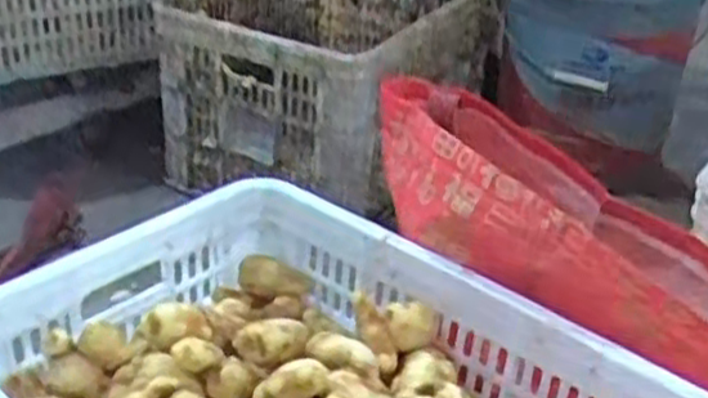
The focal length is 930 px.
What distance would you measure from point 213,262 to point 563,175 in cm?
32.3

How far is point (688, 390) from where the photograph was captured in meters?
0.64

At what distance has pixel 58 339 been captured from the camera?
2.296 feet

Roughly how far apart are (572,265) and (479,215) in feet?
0.27

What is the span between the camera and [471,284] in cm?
74.3

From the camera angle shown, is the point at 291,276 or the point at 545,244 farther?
the point at 291,276

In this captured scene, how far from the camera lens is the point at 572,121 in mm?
1382

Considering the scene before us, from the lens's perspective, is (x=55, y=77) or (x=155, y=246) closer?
(x=155, y=246)

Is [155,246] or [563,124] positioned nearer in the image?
[155,246]

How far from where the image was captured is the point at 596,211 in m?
0.80

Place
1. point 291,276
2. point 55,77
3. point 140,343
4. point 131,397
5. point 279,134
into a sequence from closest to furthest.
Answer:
1. point 131,397
2. point 140,343
3. point 291,276
4. point 279,134
5. point 55,77

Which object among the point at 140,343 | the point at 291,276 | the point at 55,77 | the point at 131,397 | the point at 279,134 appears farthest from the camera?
the point at 55,77

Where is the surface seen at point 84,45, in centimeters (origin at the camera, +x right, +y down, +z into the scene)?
(-39.7, -22.6, 135.6)

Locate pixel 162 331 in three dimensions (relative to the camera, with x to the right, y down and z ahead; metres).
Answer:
(-0.155, 0.108, 0.746)

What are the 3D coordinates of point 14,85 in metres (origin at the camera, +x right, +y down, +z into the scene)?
(-0.491, -0.164, 1.326)

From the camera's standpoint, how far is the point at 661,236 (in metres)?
0.76

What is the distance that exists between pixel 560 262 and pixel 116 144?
1.00m

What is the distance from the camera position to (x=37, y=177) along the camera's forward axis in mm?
1306

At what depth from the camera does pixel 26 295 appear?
715 mm

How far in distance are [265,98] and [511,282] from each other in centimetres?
52.8

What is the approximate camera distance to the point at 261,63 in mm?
1181

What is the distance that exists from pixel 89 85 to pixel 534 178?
2.949 ft

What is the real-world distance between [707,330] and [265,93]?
0.68 metres
